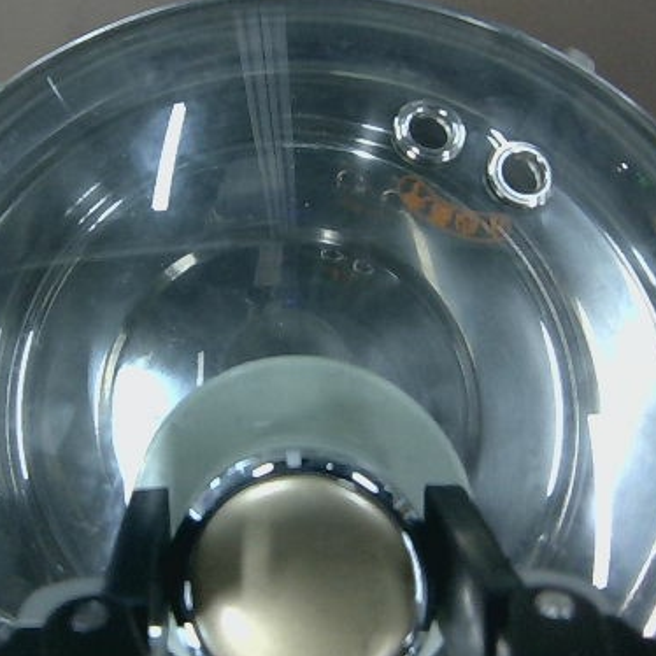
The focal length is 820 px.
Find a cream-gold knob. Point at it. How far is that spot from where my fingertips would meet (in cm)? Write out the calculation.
Where the fingertips would meet: pixel (295, 532), depth ≈ 16.0 cm
Cream-gold knob: pixel (295, 579), depth ≈ 13.3 cm
Ahead = object depth − fingertip depth = 13.3 − 16.0 = -2.7 cm
Right of the fingertips ≈ -0.2 cm
Down from the fingertips ≈ -0.2 cm
Total distance = √(ahead² + right² + down²) = √((-2.7)² + (-0.2)² + (-0.2)²) = 2.7 cm
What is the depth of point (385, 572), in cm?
13.2
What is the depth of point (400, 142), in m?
0.218
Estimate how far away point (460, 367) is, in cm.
25.2
